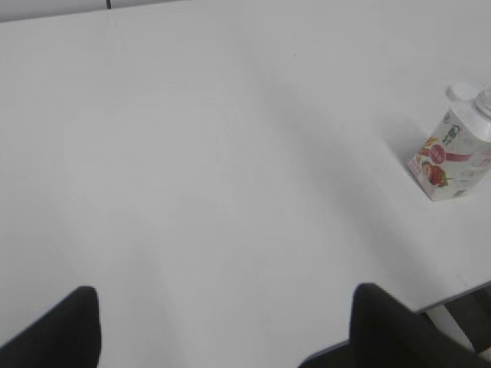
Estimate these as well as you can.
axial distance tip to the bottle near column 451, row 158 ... 29cm.
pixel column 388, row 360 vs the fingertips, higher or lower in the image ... Lower.
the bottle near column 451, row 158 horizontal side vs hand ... Right.
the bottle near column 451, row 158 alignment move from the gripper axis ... Right 22cm / down 4cm.
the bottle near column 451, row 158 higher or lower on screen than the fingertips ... Higher.
